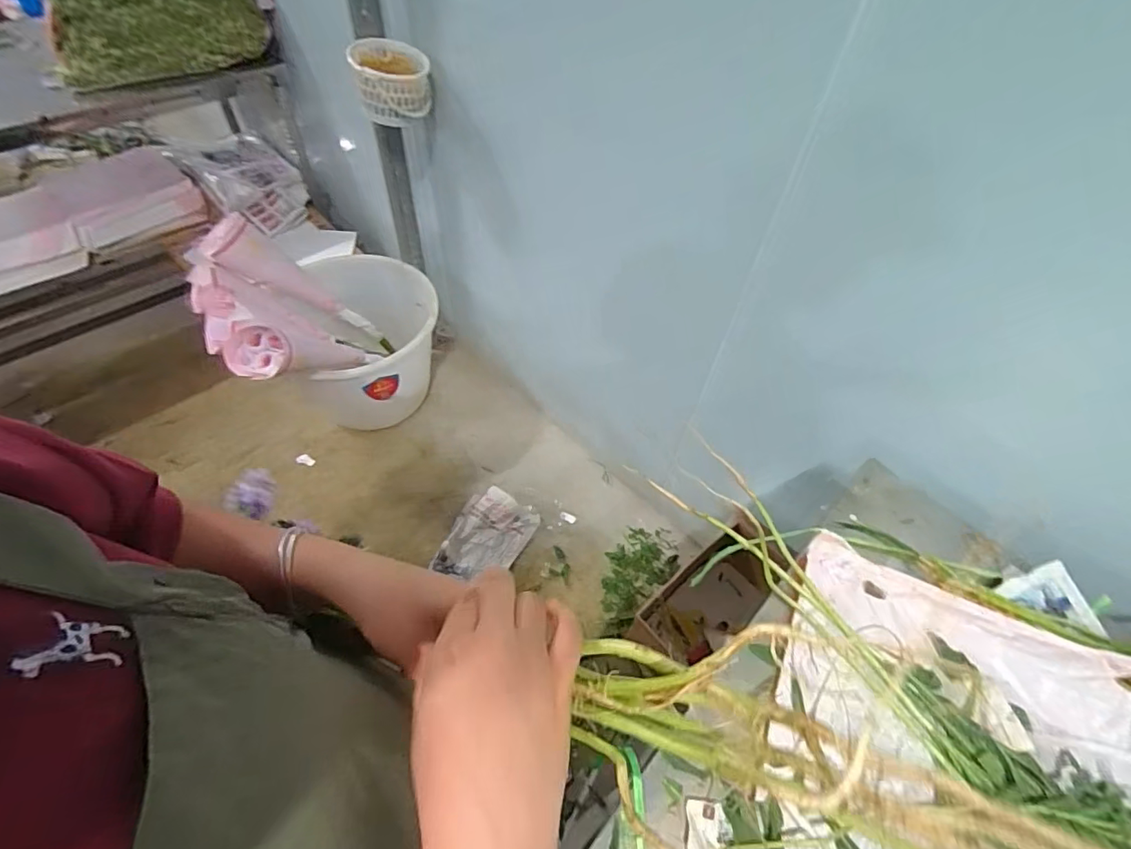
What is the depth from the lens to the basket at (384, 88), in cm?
122.4
